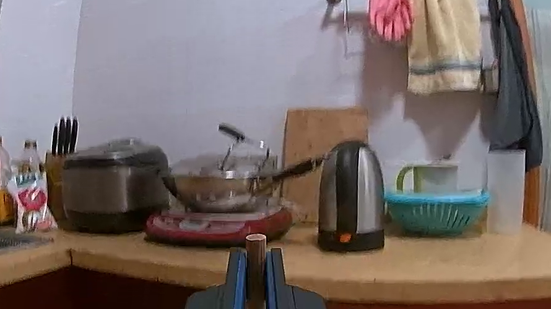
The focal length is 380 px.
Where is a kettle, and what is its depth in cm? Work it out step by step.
Pixel: (350, 204)
Edges: (351, 141), (351, 251)
Size in the image = 251 - 141 = 110 px
True size ≈ 22.2 cm
Depth = focal length × true size / size in the image = 380 × 22.2 / 110 = 76.7 cm
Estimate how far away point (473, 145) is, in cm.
102.6
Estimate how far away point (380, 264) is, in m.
0.662
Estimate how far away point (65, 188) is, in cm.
93.9
